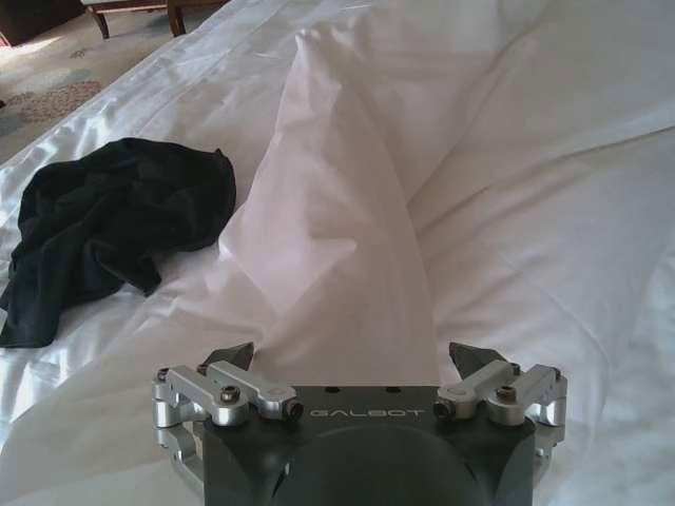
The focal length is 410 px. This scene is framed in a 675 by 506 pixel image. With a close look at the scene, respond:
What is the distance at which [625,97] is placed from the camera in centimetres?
41.8

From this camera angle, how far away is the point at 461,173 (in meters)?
0.40

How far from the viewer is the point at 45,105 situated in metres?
2.77

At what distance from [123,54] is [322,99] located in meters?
3.62

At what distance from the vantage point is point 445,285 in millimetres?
357

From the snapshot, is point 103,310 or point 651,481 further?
point 103,310

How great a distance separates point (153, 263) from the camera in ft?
1.75

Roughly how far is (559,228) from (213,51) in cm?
95.8

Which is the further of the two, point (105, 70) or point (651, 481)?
point (105, 70)

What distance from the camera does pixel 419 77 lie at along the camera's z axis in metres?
0.36

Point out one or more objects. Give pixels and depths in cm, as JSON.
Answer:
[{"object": "T-shirt", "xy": [117, 227], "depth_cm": 53.9}]

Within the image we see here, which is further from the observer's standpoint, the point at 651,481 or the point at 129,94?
the point at 129,94

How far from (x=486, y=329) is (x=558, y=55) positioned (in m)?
0.29

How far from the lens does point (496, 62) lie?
15.42 inches

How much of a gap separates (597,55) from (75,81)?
11.553ft

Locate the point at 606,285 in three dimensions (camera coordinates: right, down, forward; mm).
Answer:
(227, 25, 338)

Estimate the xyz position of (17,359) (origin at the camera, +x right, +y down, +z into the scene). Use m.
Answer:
(-0.368, 0.122, 0.477)

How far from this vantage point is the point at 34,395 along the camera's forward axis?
0.44 m
